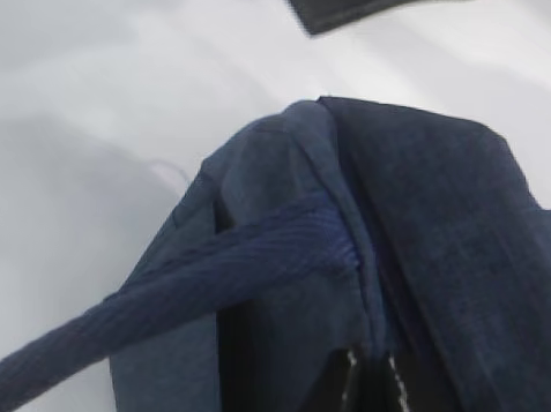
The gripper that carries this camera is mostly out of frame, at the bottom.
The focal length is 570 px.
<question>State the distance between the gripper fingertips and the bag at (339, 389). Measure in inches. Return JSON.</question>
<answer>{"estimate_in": 0.6}</answer>
